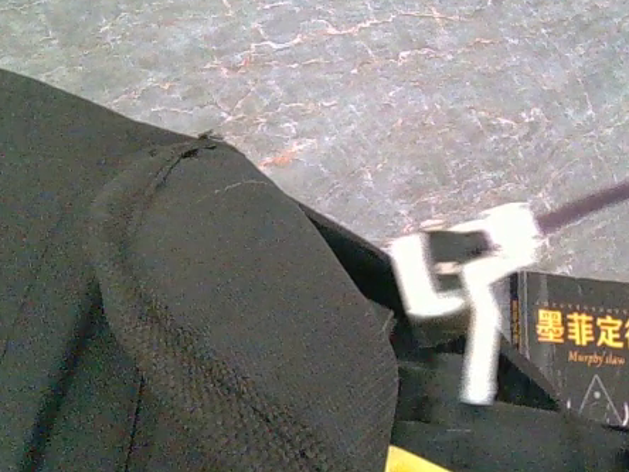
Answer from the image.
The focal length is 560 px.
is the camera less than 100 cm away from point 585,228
yes
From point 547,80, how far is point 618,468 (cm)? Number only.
47.1
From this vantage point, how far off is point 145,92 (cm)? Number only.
44.8
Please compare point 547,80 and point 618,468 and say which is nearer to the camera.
point 618,468
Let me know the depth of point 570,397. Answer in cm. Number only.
44.3
